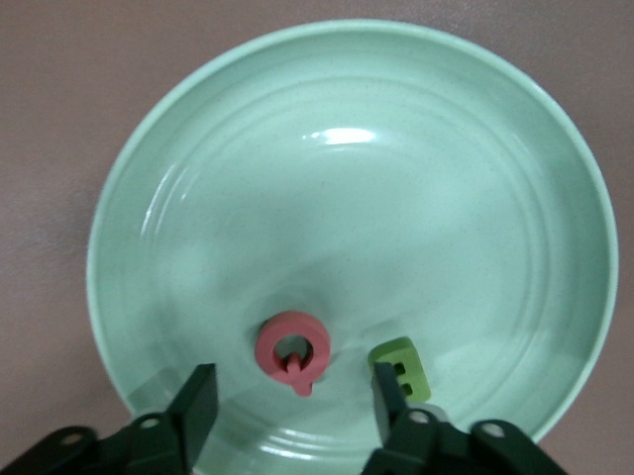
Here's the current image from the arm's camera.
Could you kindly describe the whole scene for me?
A large mint green plate rests on a brownish surface, seen from above. On it lie a pink ring-shaped piece with a short tail and a small green piece with holes in it. Two dark gripper fingers reach in from the bottom edge.

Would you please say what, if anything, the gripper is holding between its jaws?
The jaws are open with nothing clasped between them, though a small green piece sits right by the right-hand finger.

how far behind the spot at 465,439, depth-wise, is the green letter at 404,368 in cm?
approximately 6.3 cm

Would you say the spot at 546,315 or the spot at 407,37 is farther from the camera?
the spot at 546,315

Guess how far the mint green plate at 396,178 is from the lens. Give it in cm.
approximately 15.6 cm

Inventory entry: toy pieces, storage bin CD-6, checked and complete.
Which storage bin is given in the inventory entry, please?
Bin CD-6

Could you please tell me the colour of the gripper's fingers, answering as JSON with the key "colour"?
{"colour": "black"}

